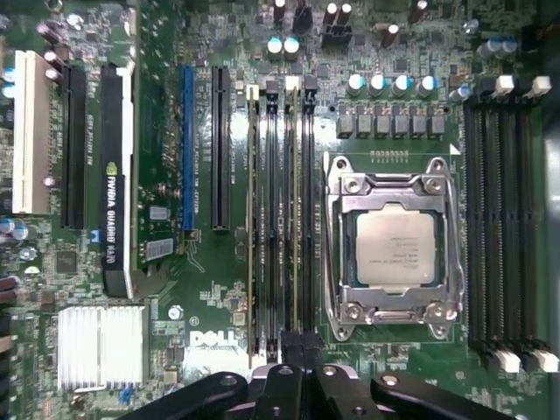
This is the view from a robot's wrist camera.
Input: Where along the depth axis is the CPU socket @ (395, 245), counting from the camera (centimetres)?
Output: approx. 18.9 centimetres
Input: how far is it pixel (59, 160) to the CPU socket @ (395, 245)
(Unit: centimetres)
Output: approx. 19.2 centimetres
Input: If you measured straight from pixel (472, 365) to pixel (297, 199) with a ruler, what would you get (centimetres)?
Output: approx. 13.7 centimetres
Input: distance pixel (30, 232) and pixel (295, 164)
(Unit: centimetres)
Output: approx. 15.1 centimetres
